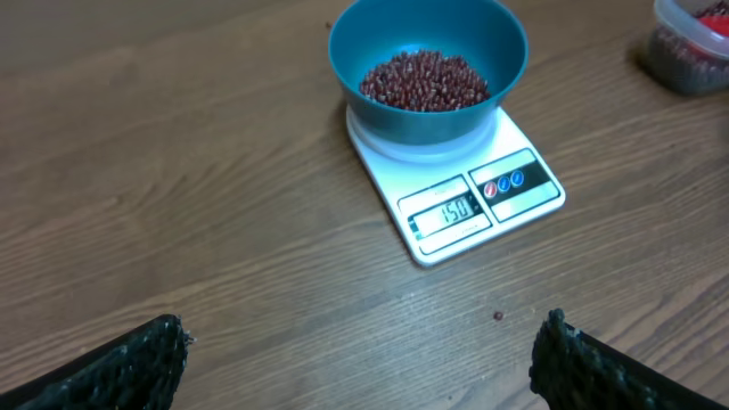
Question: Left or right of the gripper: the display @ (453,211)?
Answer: Looks like right.

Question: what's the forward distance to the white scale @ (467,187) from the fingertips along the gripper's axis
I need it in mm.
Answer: Still 238 millimetres.

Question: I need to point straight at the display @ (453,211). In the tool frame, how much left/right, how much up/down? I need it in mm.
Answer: To line the gripper up with the display @ (453,211) in its own frame, it should move 78 millimetres to the right and 76 millimetres down.

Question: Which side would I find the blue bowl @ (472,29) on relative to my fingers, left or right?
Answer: Should be right.

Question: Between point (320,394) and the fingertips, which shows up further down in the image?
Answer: Point (320,394) is further down in the image.

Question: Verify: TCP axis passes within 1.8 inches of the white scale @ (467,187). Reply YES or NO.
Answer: NO

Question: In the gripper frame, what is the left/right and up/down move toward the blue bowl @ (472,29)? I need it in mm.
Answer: In the gripper's own frame, pointing the fingers straight at the blue bowl @ (472,29) calls for a shift of 104 millimetres to the right and 69 millimetres up.

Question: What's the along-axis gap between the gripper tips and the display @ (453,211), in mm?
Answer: Roughly 222 millimetres.

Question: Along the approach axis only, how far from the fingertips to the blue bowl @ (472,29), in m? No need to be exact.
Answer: Still 0.33 metres.

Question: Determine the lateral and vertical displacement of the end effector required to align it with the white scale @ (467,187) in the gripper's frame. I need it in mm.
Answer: Move 92 millimetres to the right and 60 millimetres down.

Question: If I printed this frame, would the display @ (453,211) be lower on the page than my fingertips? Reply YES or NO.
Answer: NO.

